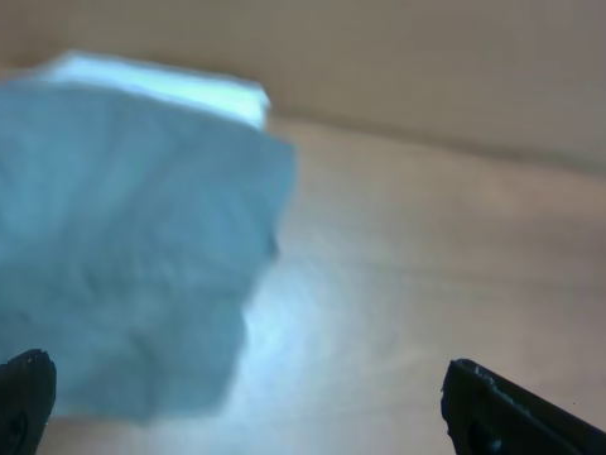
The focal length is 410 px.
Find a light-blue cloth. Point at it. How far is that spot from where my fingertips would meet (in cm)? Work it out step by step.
Where the fingertips would meet: pixel (247, 374), depth ~ 9.5 cm
Light-blue cloth: pixel (111, 194), depth ~ 31.6 cm
Ahead = object depth - fingertip depth = 31.6 - 9.5 = 22.1 cm
Right of the fingertips ~ -10.7 cm
Down from the fingertips ~ -6.1 cm
Distance = sqrt(ahead**2 + right**2 + down**2) = sqrt(22.1**2 + (-10.7)**2 + (-6.1)**2) = 25.3 cm
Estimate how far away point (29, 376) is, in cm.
8.5
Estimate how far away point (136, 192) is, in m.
0.32
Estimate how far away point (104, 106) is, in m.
0.32
